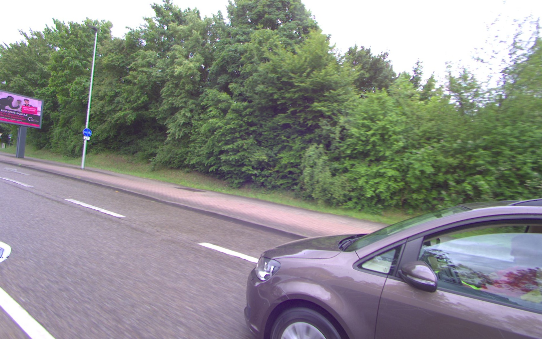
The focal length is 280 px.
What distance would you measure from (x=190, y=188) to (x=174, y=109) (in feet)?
25.6

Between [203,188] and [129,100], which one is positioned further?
[129,100]

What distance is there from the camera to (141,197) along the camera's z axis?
11.7 m

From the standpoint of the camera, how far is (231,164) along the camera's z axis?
1857 cm

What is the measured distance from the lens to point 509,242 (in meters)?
1.61

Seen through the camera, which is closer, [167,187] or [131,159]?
[167,187]

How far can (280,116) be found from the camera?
1596cm

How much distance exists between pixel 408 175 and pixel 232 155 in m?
10.4

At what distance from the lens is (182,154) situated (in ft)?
70.3

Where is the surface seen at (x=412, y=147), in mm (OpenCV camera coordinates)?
(6614, -1356, 13166)

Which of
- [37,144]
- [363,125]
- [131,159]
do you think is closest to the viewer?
[363,125]

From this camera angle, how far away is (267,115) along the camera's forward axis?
57.4 ft

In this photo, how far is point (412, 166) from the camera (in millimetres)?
12155

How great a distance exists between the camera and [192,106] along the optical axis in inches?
805

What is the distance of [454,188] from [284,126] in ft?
31.0

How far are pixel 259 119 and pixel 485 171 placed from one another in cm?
1173

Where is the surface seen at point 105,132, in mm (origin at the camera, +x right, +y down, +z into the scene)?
(-16177, -4150, 26967)

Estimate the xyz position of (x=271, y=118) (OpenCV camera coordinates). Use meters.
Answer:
(-0.01, -3.51, 17.32)

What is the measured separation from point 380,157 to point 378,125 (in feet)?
5.80

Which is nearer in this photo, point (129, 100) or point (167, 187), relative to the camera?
point (167, 187)

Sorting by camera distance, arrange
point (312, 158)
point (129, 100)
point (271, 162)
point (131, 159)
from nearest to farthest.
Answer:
point (312, 158) → point (271, 162) → point (129, 100) → point (131, 159)

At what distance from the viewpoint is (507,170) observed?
10855mm

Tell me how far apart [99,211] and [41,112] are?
1103 inches
